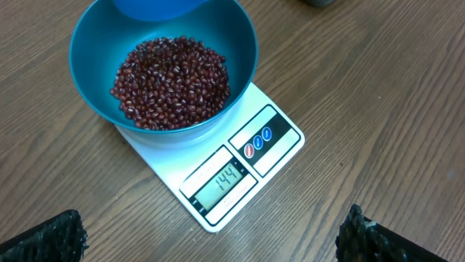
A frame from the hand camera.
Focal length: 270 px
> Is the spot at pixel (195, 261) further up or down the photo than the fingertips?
Down
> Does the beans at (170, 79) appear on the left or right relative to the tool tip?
Left
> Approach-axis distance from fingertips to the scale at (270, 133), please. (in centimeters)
About 20.4 cm
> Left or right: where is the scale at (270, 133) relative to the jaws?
Right
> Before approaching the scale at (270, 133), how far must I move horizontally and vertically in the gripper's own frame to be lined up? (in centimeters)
6.1 cm right / 6.7 cm down
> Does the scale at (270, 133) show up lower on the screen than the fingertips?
No
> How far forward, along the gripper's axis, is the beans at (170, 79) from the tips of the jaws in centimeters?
About 20.2 cm
